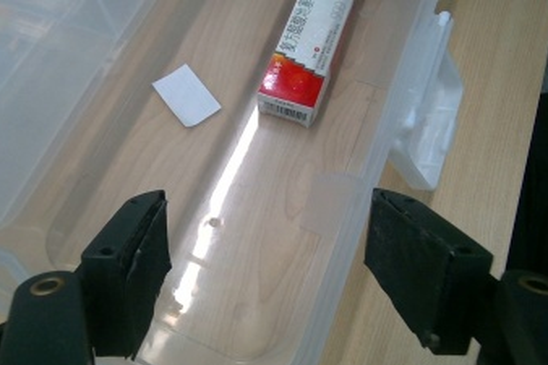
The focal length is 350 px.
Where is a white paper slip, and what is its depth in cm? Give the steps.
Location: (192, 103)
Edge pixels: (170, 108), (202, 83)
Apparent size = √((202 − 170)² + (108 − 83)²) = 41 px
Physical size ≈ 3.2 cm
Depth = focal length × physical size / apparent size = 350 × 3.2 / 41 = 27.3 cm
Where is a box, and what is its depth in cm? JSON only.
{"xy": [38, 133], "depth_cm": 27.4}
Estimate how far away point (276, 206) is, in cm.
23.7
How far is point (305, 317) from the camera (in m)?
0.213
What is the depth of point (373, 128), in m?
0.249
